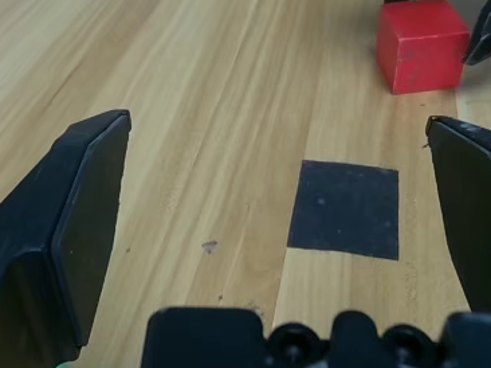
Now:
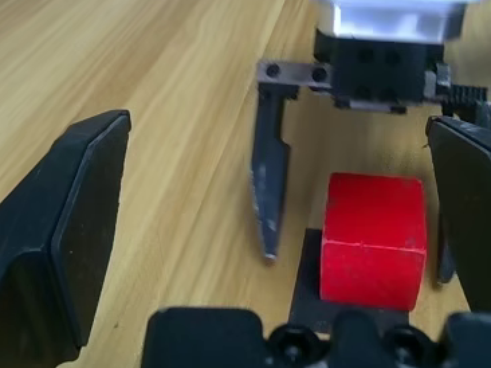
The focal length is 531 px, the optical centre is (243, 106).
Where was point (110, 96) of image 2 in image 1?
[110, 46]
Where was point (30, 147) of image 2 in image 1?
[35, 95]
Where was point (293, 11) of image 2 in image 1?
out of view
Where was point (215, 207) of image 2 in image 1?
[216, 144]
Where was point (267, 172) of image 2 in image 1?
moved
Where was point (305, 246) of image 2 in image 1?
[301, 175]
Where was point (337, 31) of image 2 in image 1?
moved
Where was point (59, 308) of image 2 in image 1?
on the gripper
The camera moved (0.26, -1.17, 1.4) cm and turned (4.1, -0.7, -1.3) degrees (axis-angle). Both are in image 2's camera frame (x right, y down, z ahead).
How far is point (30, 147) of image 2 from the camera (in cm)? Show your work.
Match in image 1: (35, 95)
Lens distortion: small
With the camera's turn undone = (35, 95) rotated by (-4.1, 0.7, 1.3) degrees = (42, 128)
Shift in y = 128 − 147 = -19 px
Pixels from centre = 128 − 106 = 22 px
Depth = (focal length × move down − pixels from centre × move ahead) ÷ shift = (531 × (-1.17) − 22 × 1.4) ÷ (-19) = (-621.27 − 30.8) ÷ (-19) = -652.07 ÷ (-19) = 34.3 cm
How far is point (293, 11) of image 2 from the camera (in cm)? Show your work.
Match in image 1: out of view, so can't triangulate
Depth ≈ 46.6 cm
